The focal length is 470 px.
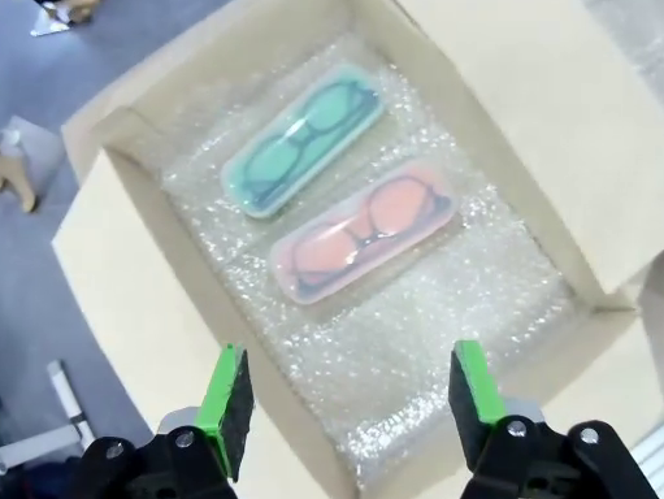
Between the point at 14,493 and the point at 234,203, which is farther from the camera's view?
the point at 14,493

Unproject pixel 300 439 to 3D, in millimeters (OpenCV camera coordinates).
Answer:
(-26, 159, 371)

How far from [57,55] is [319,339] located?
5.922 ft

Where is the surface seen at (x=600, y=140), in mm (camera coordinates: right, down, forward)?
(206, -82, 313)

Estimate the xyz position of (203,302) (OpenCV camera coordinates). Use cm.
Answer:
(-12.0, 4.9, 42.6)

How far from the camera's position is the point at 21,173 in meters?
1.435

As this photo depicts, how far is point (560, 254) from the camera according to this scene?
0.366 meters

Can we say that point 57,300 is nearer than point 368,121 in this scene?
No

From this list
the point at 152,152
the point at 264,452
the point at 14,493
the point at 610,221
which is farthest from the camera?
the point at 14,493

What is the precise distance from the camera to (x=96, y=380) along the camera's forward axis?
1.407 metres

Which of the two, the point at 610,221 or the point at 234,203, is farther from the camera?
the point at 234,203

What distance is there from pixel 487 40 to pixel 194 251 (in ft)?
1.063

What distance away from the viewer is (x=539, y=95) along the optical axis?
331 millimetres

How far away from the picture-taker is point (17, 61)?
5.245 ft

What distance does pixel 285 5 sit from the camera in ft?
1.461

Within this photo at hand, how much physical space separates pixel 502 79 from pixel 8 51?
2.165m

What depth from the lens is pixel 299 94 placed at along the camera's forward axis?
433 millimetres

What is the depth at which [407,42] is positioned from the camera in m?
0.406

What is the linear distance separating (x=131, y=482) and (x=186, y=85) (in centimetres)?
43.4

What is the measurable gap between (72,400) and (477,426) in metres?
1.649

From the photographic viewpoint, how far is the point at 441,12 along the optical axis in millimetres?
358

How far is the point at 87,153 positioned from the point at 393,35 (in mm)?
344

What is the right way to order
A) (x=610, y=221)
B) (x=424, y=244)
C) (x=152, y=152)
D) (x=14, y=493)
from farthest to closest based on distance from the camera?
(x=14, y=493)
(x=152, y=152)
(x=424, y=244)
(x=610, y=221)
